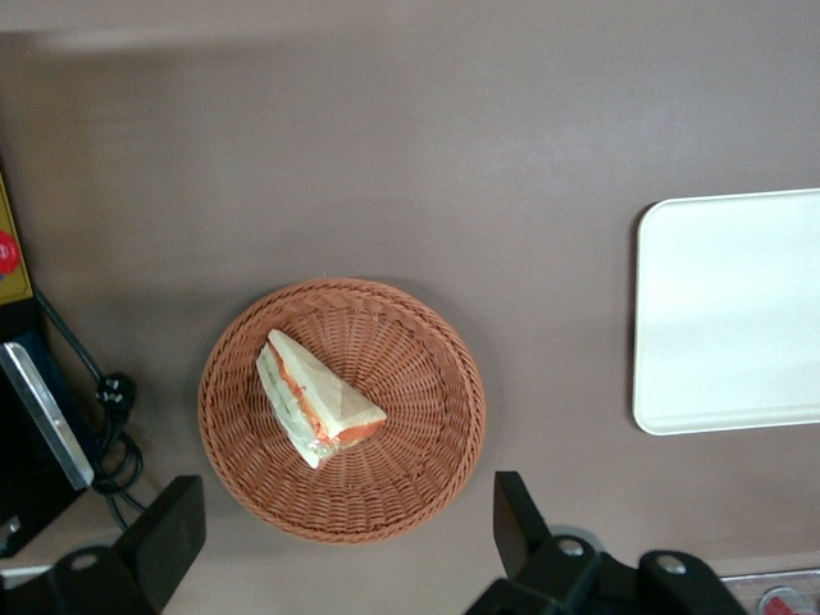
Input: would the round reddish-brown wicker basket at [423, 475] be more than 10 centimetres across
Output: yes
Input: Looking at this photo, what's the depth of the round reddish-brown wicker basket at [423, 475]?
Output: Looks like 0.553 metres.
